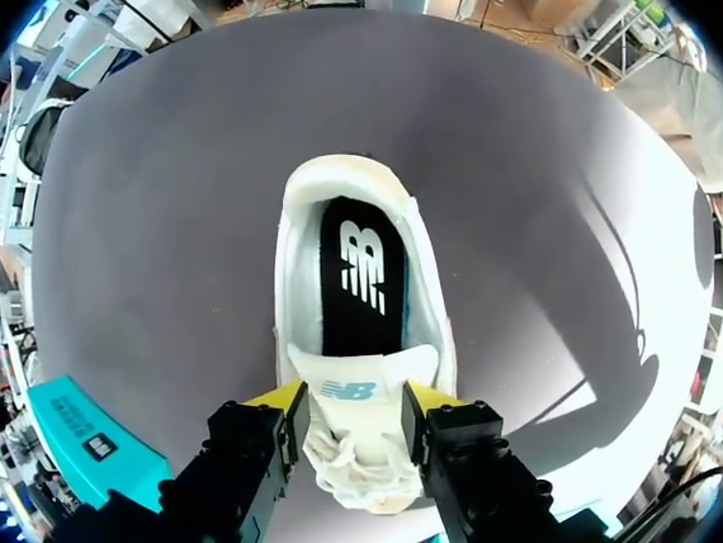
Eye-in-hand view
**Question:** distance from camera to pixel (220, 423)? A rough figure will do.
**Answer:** 3 in

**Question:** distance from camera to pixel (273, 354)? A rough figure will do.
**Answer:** 9 in

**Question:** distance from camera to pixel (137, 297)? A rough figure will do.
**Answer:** 9 in

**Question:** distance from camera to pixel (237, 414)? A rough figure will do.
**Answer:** 3 in

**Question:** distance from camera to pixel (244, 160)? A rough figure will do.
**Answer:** 9 in

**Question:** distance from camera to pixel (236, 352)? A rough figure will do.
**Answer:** 9 in

